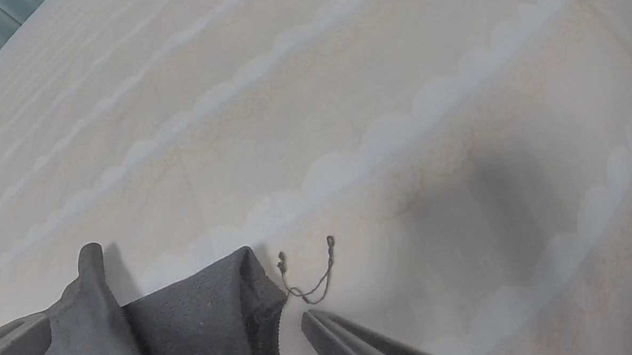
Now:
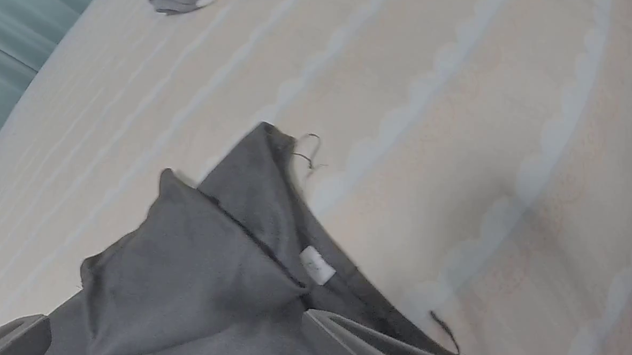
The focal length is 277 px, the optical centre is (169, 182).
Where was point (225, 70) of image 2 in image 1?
[224, 93]
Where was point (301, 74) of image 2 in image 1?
[361, 150]
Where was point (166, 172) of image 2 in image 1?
[97, 253]
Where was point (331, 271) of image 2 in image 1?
out of view
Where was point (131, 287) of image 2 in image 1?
out of view
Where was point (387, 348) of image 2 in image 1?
on the gripper
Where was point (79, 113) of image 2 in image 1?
[34, 95]
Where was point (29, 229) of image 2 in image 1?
out of view
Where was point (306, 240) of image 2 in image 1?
out of view
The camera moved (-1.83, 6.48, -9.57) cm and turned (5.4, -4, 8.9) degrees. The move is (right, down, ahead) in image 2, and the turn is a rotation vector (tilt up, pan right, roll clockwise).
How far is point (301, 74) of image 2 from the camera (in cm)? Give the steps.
Same point in image 1: (361, 150)
Lens distortion: too large to triangulate
Estimated depth ≈ 18.7 cm
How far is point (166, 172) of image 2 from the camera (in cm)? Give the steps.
Same point in image 1: (97, 253)
Lens distortion: small
Without the rotation = (97, 253) rotated by (-5.4, 4, -8.9) degrees = (129, 289)
Shift in y = 289 - 172 = 117 px
Pixels from centre = 289 - 182 = 107 px
Depth = (focal length × move down - pixels from centre × move ahead) / shift = (277 × 6.48 - 107 × (-9.57)) / 117 = (1794.96 - (-1023.99)) / 117 = 2818.95 / 117 = 24.1 cm
